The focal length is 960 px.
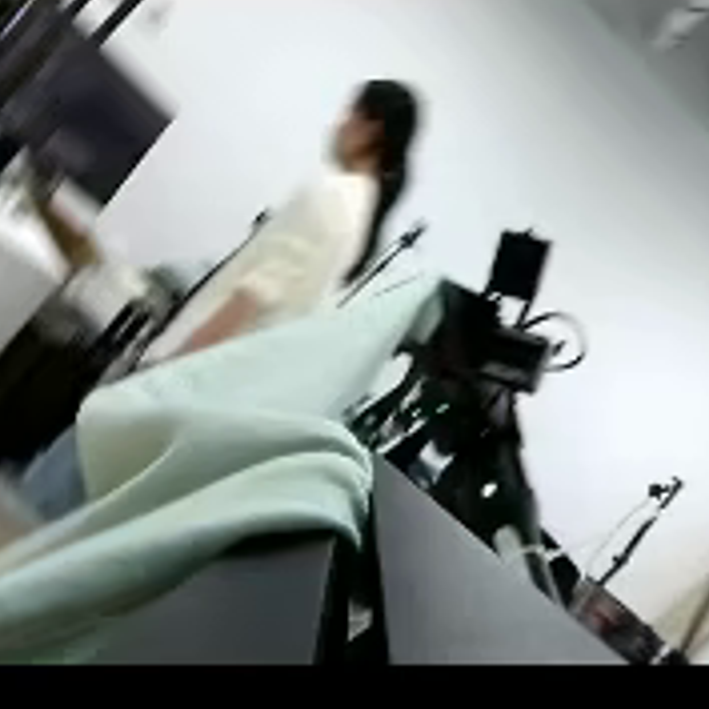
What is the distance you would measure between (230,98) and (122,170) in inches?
45.42

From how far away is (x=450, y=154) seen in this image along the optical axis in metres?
3.651

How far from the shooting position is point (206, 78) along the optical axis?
11.912 feet

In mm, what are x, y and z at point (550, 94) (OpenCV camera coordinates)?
(745, -990, 3642)

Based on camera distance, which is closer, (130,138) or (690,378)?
(130,138)

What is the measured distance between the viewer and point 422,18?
3.624m

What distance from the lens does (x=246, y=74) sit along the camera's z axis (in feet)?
11.915

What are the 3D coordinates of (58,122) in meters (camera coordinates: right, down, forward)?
(-0.782, -0.614, 2.533)

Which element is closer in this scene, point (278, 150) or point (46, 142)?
point (46, 142)

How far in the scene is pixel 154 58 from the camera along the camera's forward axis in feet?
11.875

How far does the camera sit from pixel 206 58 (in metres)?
3.624

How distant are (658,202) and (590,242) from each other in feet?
0.990

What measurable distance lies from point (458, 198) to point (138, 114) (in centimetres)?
145.9

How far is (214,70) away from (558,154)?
1.345 metres

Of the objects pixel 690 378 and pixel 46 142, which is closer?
pixel 46 142

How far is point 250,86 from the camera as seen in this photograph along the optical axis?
11.925ft

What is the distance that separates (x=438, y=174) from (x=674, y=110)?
933 millimetres

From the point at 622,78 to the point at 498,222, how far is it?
721 mm

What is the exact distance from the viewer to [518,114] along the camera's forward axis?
11.956 ft

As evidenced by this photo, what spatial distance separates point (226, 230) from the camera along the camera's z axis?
368.9 centimetres

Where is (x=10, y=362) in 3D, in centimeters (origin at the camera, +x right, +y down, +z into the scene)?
(-92.1, 2.1, 257.3)
